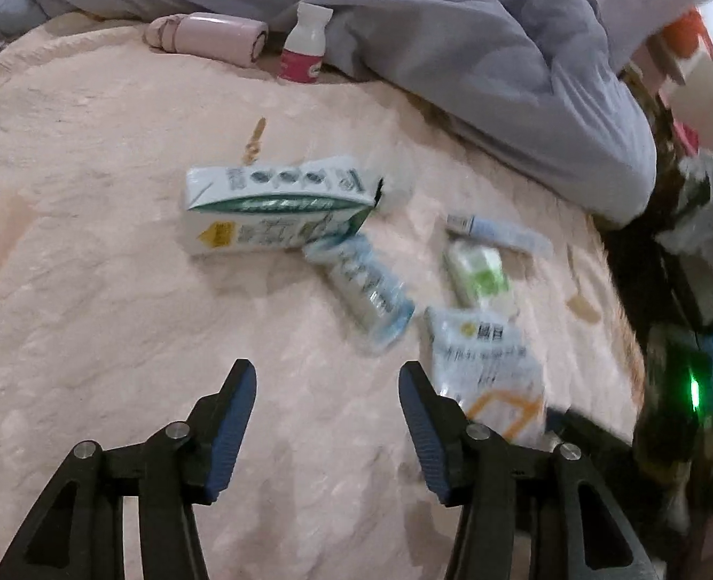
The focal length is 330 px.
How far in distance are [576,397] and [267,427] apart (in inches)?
10.58

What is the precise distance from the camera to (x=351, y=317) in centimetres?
21.3

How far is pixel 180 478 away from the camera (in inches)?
2.31

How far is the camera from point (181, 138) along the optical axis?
22.4cm

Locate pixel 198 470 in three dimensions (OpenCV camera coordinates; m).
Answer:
(-0.036, 0.043, 0.063)

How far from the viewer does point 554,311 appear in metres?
0.296

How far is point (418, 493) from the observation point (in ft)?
0.541

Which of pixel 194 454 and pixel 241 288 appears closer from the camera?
pixel 194 454

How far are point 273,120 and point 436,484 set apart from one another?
30.1 centimetres

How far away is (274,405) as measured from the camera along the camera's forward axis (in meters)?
0.165

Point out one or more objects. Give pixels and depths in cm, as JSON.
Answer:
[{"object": "slim tube box", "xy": [497, 232], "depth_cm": 27.1}, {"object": "pink-labelled bottle", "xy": [305, 43], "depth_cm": 29.0}]

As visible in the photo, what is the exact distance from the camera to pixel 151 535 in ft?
0.132

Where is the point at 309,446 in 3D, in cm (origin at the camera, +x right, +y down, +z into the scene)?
(-2.4, 8.3, 16.1)

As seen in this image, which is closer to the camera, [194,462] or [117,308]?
[194,462]

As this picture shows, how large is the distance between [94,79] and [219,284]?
0.302 metres

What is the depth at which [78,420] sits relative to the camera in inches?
4.39

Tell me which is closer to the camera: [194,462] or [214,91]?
[194,462]

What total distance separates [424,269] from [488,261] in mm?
60
